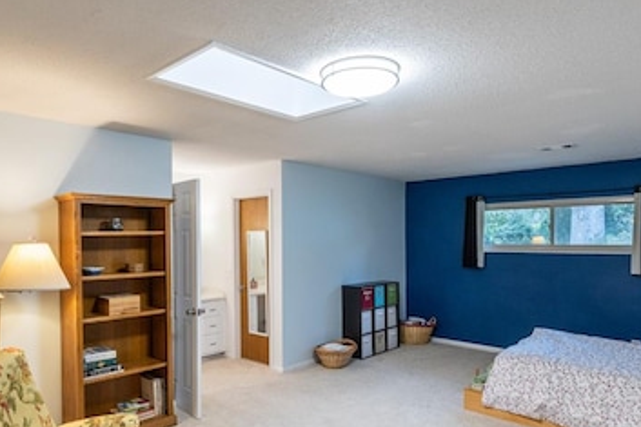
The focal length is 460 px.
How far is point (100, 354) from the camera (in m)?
3.502
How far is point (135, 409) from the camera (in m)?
3.717
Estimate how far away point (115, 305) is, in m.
3.607
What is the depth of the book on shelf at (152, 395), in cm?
377.9
